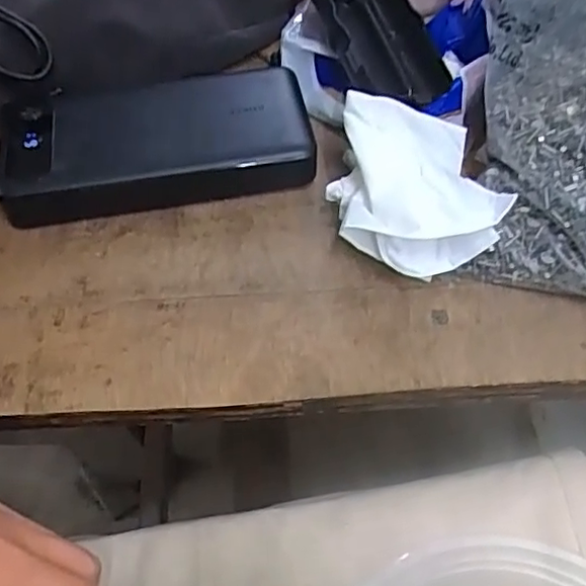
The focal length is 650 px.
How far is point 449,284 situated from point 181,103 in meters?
0.164

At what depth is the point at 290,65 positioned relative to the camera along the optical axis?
36.1 centimetres

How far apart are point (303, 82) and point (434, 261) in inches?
5.58

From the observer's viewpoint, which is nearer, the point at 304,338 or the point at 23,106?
the point at 304,338

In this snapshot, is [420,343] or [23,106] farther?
[23,106]

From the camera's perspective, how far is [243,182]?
32.8 cm

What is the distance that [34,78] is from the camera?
1.052 feet

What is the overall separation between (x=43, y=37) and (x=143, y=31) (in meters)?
0.056

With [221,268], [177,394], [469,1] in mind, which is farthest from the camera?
[469,1]

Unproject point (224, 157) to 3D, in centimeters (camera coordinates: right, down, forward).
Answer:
(-3.3, -6.6, 31.6)

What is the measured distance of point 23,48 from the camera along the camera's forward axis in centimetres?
32.7

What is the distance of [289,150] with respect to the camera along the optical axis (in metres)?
0.321

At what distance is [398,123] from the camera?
30.2 centimetres

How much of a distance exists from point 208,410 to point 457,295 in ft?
0.409

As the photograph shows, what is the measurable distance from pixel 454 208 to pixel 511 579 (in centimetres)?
15.2

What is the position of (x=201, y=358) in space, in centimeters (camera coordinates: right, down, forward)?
(-3.9, 2.8, 28.1)

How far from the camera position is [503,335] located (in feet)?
0.954

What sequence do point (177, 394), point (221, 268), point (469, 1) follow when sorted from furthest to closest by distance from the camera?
point (469, 1)
point (221, 268)
point (177, 394)

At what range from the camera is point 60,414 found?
0.270m

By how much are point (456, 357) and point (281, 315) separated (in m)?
0.079

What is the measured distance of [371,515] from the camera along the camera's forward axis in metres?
0.274

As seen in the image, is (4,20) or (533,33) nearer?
(533,33)

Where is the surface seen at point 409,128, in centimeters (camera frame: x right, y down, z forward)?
(5.5, -7.8, 30.8)
